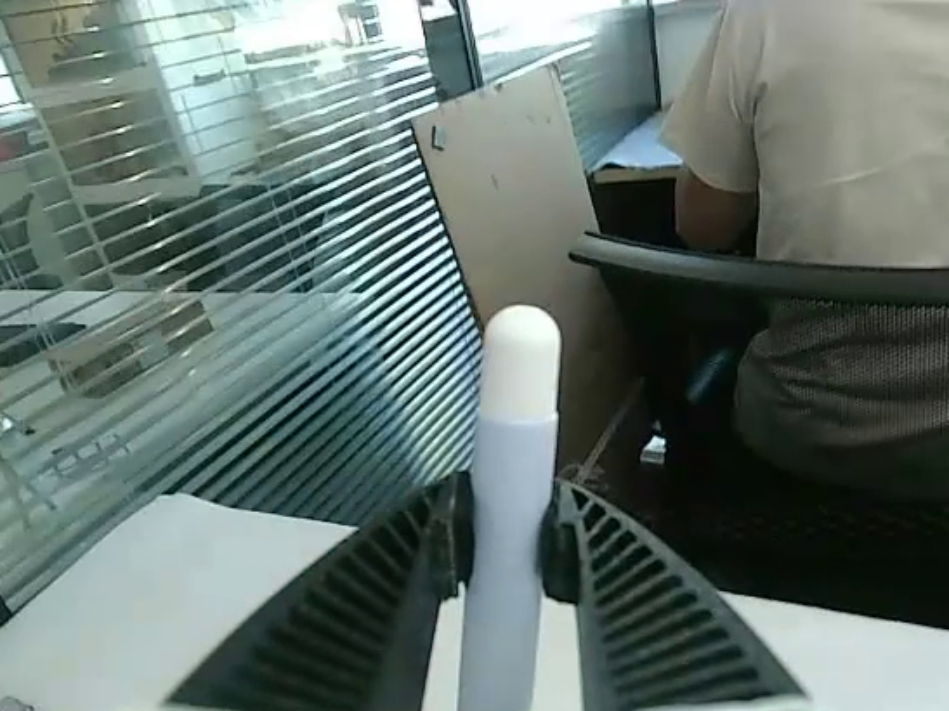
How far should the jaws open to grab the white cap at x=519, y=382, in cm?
1.3 centimeters wide.
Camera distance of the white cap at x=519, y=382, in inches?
Around 5.2 inches.
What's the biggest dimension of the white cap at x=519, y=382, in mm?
20 millimeters.
